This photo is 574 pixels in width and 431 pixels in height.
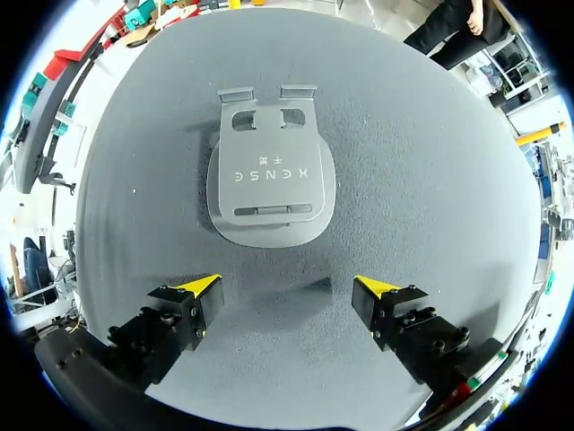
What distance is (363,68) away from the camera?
0.131 m

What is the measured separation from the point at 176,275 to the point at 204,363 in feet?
0.273

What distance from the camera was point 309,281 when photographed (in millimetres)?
118

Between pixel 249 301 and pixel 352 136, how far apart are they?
136 millimetres

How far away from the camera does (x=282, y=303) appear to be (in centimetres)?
11.7

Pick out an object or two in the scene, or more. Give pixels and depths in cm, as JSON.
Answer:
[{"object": "metal phone stand", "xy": [270, 180], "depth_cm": 10.2}]

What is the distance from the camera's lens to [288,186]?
10.2cm

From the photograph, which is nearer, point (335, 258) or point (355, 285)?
point (355, 285)

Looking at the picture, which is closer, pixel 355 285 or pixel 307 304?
pixel 355 285

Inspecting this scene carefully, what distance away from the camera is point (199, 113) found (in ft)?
0.394

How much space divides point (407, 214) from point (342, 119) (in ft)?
0.285

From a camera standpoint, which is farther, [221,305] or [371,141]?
[371,141]

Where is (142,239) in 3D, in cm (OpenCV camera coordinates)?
(-11.2, 2.2, 11.2)

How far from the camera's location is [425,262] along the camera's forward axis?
0.407 ft

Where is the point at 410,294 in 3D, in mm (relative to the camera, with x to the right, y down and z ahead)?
(53, 37, 64)

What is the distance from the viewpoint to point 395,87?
0.432 feet

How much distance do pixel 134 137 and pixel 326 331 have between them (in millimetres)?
223

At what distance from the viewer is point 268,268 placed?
0.386ft
